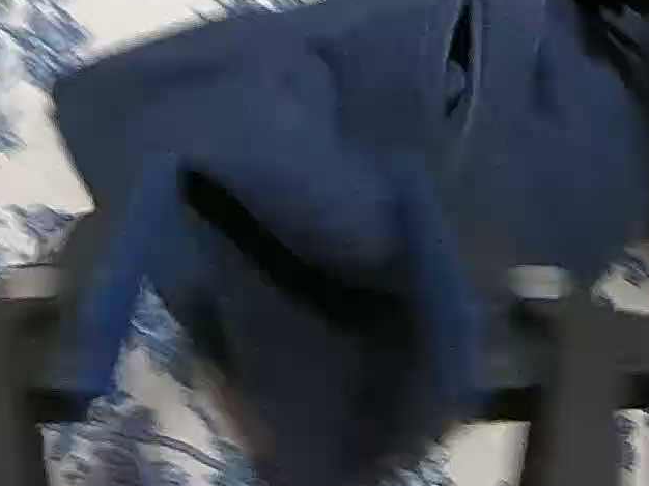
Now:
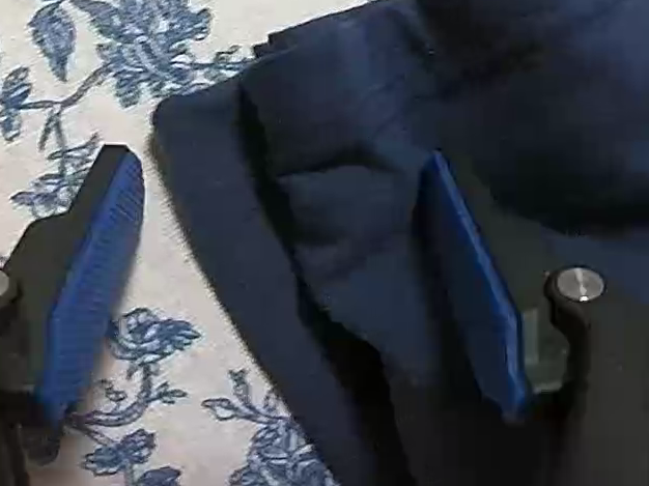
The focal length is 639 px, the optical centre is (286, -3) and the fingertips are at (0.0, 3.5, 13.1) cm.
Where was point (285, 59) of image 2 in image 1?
[131, 53]
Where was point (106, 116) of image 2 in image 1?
[23, 94]
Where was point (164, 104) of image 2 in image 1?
[57, 85]
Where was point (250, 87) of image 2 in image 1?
[108, 71]
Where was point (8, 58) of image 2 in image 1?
out of view
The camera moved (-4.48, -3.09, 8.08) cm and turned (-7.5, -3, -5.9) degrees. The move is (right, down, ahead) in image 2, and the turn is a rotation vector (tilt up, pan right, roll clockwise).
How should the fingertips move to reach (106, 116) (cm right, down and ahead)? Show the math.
Same point in image 1: (23, 94)
Lens distortion: large, but it has little effect on this depth
With the camera's turn undone = (23, 94) rotated by (7.5, 3, 5.9) degrees = (59, -16)
Parallax in y = -16 - 116 = -132 px
Pixels from centre = -16 - (-3) = -13 px
Depth = (focal length * move down - pixels from centre * move ahead) / parallax = (639 * (-3.09) - (-13) * 8.08) / (-132) = (-1974.51 - (-105.04)) / (-132) = -1869.47 / (-132) = 14.2 cm
Right of the camera ≈ -4.2 cm
Down from the camera ≈ 2.8 cm
From the fingertips = (right, down, depth) - fingertips = (-4.2, 2.8, 14.2) - (0.0, 3.5, 13.1) = (-4.2, -0.7, 1.1) cm
Between the fingers? maybe
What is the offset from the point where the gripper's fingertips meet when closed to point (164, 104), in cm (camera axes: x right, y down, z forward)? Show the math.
Same point in image 1: (57, 85)
Lens distortion: small
With the camera's turn undone = (57, 85) rotated by (7.5, 3, 5.9) degrees = (92, -22)
Parallax in y = -22 - 104 = -126 px
Pixels from centre = -22 - (-3) = -19 px
Depth = (focal length * move down - pixels from centre * move ahead) / parallax = (639 * (-3.09) - (-19) * 8.08) / (-126) = (-1974.51 - (-153.52)) / (-126) = -1820.99 / (-126) = 14.5 cm
Right of the camera = (x - centre x) * depth / focal length = (164 - 286) * 14.5 / 639 = -2.8 cm
Down from the camera = (y - centre y) * depth / focal length = (104 - (-3)) * 14.5 / 639 = 2.4 cm
From the fingertips = (right, down, depth) - fingertips = (-2.8, 2.4, 14.5) - (0.0, 3.5, 13.1) = (-2.8, -1.1, 1.4) cm
Between the fingers? no
